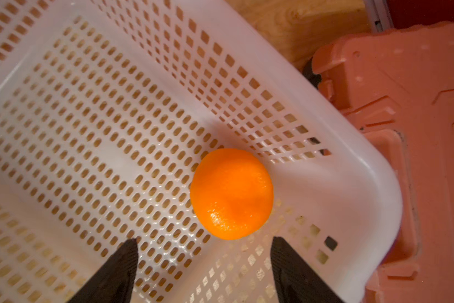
Report the distance the salmon-coloured case at pixel (417, 126) lies ahead of the fingertips along the gripper's heading. (Unit: cm)
about 9.2 centimetres
I want to know the distance between the gripper fingertips and the lone orange at pixel (230, 193). (Unit: cm)
about 6.7 centimetres
aim check on the pale perforated basket at pixel (361, 165), tolerance 4 centimetres
no
Distance from the jaw tips to the pale perforated basket at pixel (361, 165) along the approach axis? (Unit: cm)
about 3.2 centimetres
